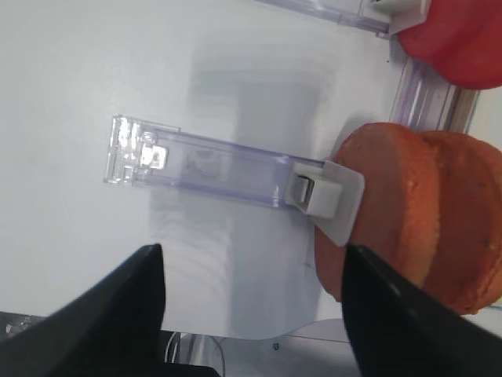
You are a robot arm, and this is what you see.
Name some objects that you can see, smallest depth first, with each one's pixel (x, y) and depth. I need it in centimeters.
- orange round foam object: [398, 217]; 15.4 cm
- orange round foam object: [465, 274]; 17.3 cm
- red round object: [449, 25]; 17.8 cm
- red round object: [477, 64]; 18.9 cm
- white plastic slider block: [331, 195]; 20.1 cm
- clear plastic rail: [140, 152]; 22.4 cm

